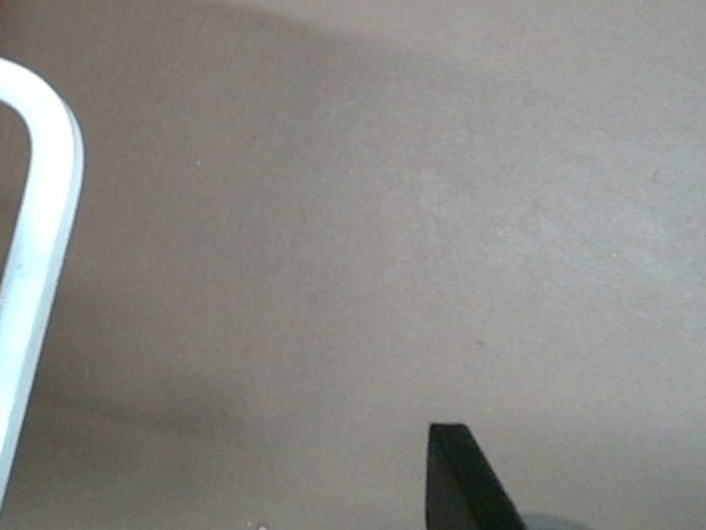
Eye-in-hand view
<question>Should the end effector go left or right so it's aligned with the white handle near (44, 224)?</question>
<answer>left</answer>
